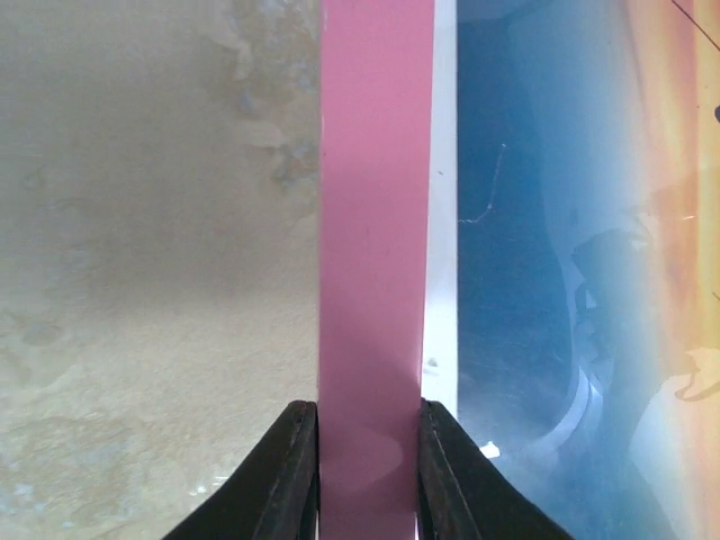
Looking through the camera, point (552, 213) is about 0.176 m away.
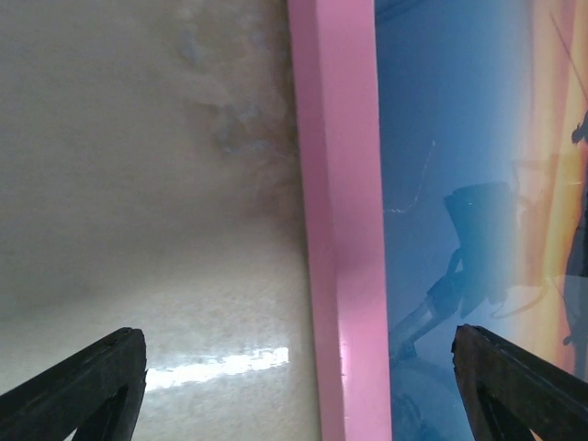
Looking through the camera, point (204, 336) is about 0.129 m away.
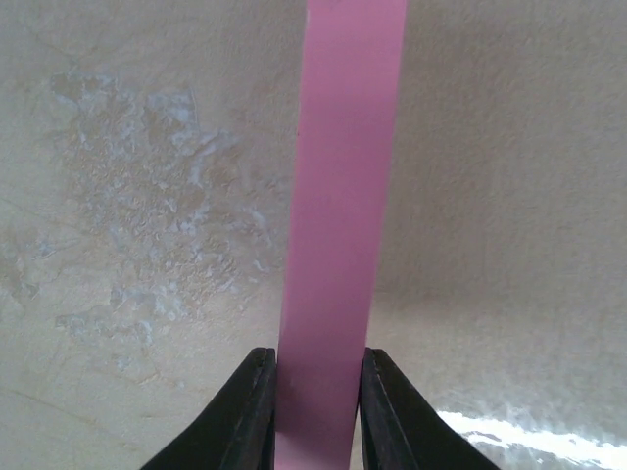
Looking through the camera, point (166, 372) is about 0.159 m away.
